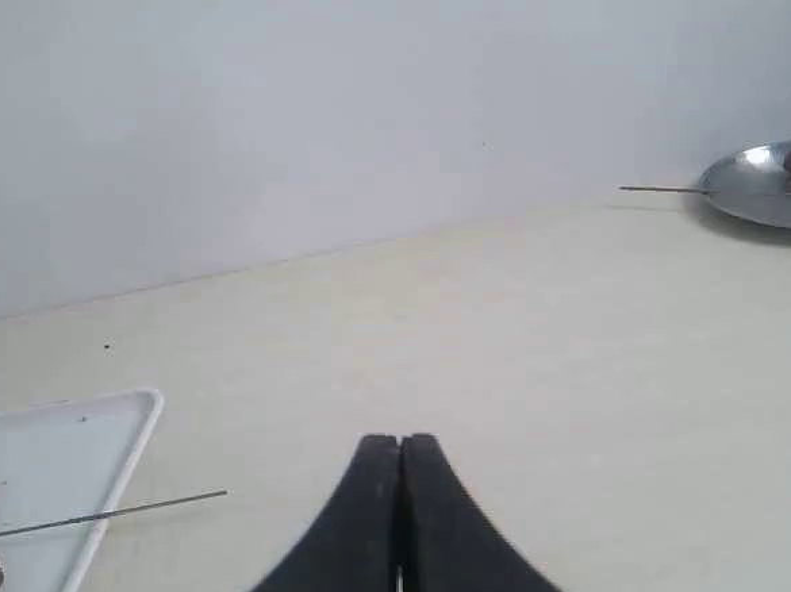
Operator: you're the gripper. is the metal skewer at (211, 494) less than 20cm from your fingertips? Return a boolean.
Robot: False
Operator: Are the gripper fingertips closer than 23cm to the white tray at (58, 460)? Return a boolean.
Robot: False
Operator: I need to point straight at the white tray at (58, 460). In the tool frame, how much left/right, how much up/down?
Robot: 23.3cm left, 19.8cm down
